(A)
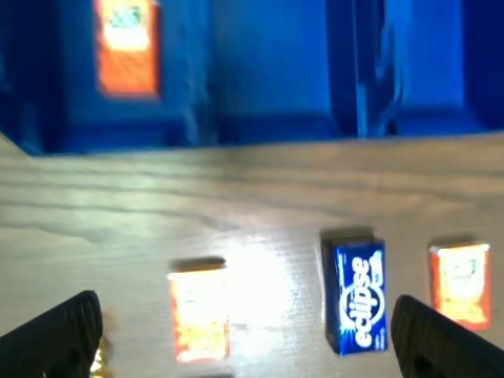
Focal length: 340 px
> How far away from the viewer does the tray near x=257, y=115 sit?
237 mm.
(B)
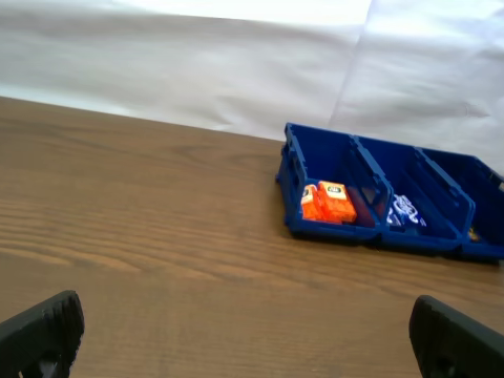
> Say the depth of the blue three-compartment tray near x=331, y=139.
492 mm.
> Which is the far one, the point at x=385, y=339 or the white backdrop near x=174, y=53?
The white backdrop near x=174, y=53.
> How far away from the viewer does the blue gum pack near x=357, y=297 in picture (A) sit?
232 mm.
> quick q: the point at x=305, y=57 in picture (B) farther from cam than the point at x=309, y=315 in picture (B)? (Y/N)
Y.
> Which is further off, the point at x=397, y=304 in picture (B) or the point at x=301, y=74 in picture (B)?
The point at x=301, y=74 in picture (B).
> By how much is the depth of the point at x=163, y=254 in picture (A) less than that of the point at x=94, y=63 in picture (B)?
310 mm.
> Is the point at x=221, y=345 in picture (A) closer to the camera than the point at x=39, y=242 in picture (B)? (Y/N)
Y.
